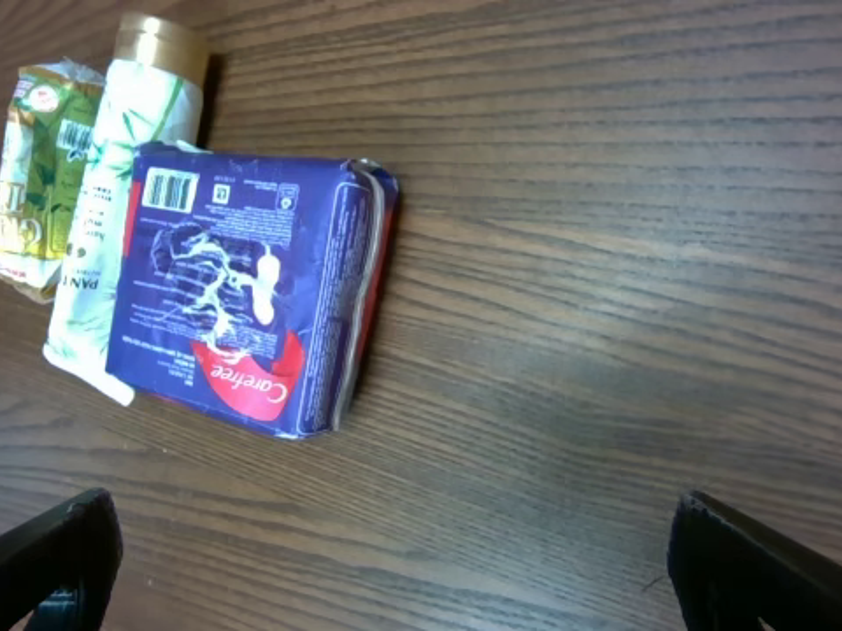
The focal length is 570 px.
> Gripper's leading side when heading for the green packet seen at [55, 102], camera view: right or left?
left
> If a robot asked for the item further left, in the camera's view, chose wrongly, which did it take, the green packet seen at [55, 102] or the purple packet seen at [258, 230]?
the purple packet
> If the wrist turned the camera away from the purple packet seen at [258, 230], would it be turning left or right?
right
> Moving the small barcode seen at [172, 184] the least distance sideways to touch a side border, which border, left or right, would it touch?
left
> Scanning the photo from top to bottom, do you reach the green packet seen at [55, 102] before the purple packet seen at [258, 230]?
yes
